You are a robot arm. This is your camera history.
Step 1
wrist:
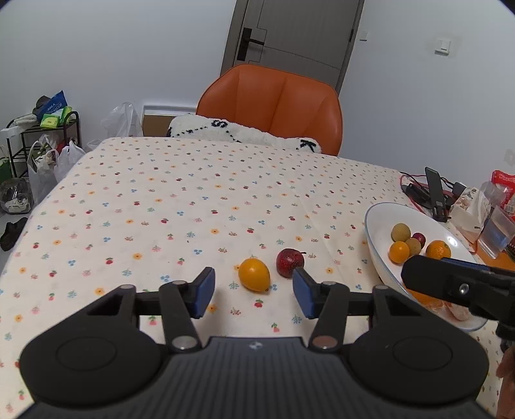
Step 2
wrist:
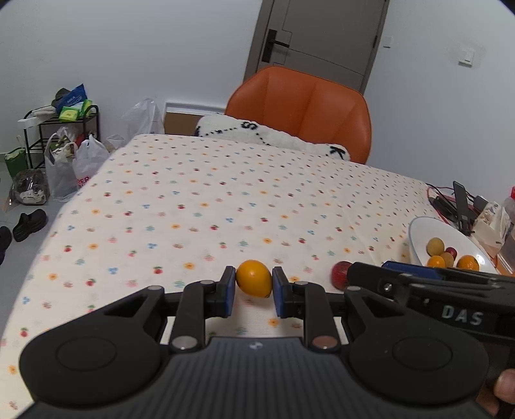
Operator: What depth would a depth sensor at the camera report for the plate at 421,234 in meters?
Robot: About 0.262 m from the camera.
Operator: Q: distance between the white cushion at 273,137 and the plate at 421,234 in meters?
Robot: About 0.524 m, straight-line.
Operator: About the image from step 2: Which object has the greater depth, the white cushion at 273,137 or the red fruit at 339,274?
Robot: The farther one is the white cushion.
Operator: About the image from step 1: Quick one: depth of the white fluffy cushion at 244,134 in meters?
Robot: Roughly 0.691 m.
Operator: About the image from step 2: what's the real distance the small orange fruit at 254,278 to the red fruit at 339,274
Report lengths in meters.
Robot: It comes to 0.090 m.
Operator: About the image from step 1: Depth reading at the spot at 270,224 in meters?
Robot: 0.264 m or so.
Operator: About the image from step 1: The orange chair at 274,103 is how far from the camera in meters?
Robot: Close to 0.751 m.
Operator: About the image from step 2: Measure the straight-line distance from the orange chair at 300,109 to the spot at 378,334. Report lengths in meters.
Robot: About 0.799 m.
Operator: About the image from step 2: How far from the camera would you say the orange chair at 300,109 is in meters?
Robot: Close to 0.744 m.
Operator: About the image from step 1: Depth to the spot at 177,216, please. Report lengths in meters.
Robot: Estimated at 0.242 m.
